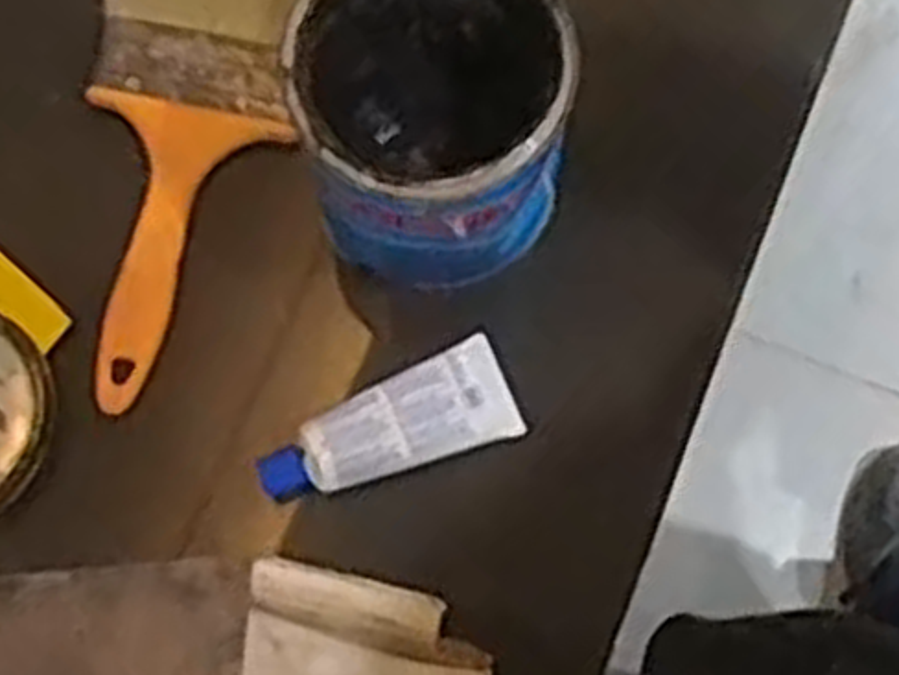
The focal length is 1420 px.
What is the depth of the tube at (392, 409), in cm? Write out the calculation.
Edge pixels: (261, 488), (507, 381)
True size ≈ 11.3 cm
Size in the image = √((507 − 261)² + (488 − 381)²) = 268 px
Distance = focal length × true size / size in the image = 1420 × 11.3 / 268 = 59.9 cm
